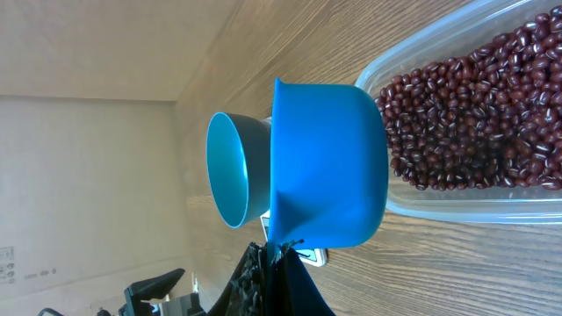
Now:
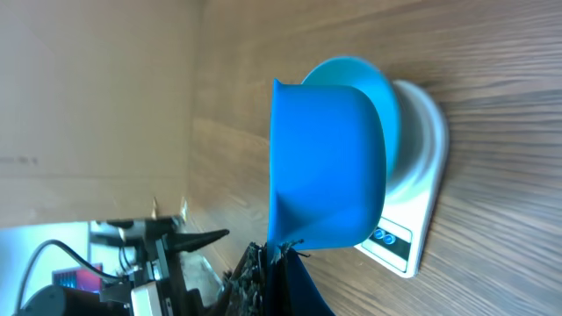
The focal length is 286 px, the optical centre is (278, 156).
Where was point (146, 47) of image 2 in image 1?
[134, 151]
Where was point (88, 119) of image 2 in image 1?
[95, 223]
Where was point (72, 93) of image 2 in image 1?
[79, 204]
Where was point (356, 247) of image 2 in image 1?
hidden
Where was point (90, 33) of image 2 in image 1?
[88, 153]
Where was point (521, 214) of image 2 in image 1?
hidden
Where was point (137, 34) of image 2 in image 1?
[125, 143]
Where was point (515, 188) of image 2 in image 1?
hidden
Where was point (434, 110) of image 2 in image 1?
hidden
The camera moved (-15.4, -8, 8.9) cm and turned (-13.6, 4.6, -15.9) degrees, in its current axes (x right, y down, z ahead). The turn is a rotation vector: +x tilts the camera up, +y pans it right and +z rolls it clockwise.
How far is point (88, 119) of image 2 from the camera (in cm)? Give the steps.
Same point in image 1: (95, 223)
Lens distortion: small
Without the rotation = (95, 223) rotated by (13.6, -4.6, 15.9) degrees = (60, 98)
Shift in x = 60 - 88 = -28 px
Pixels from centre = 60 - 278 = -218 px
Depth = (focal length * move right - pixels from centre * move ahead) / shift = (286 * (-15.4) - (-218) * 8.9) / (-28) = (-4404.4 - (-1940.2)) / (-28) = -2464.2 / (-28) = 88.0 cm
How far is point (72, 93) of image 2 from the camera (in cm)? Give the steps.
Same point in image 1: (79, 204)
Lens distortion: small
Without the rotation = (79, 204) rotated by (13.6, -4.6, 15.9) degrees = (44, 73)
Shift in x = 44 - 72 = -28 px
Pixels from centre = 44 - 278 = -234 px
Depth = (focal length * move right - pixels from centre * move ahead) / shift = (286 * (-15.4) - (-234) * 8.9) / (-28) = (-4404.4 - (-2082.6)) / (-28) = -2321.8 / (-28) = 82.9 cm
